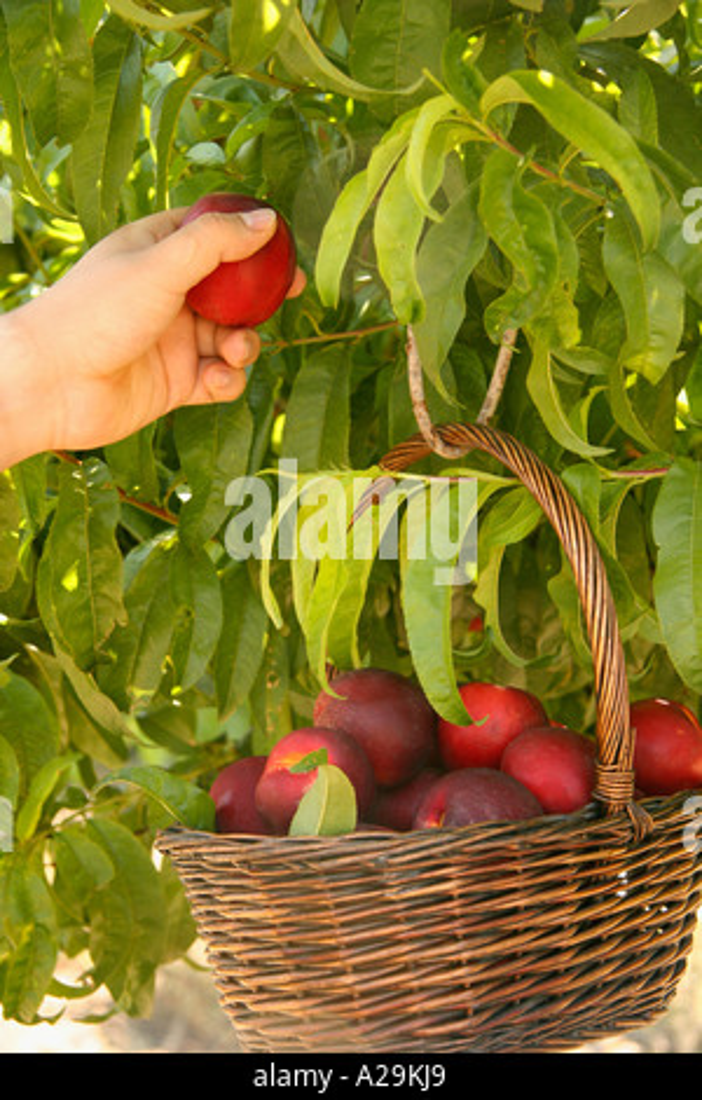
[INFO] d(the green leaf @ (436, 583), the red nectarine in hand @ (249, 275)): 0.21 m
[INFO] camera-to-red nectarine in hand @ (249, 275) distance: 1.14 m
[INFO] the green leaf @ (436, 583) camera depth: 1.04 m
[INFO] the basket handle depth: 1.03 m
[INFO] viewer distance to the spot at pixel (300, 176): 1.23 m
[INFO] range to the spot at pixel (431, 626): 1.04 m
[INFO] the spot at pixel (441, 553) depth value: 1.05 m
[INFO] spatial distance the basket handle @ (590, 597) to the spot at pixel (431, 626): 0.08 m
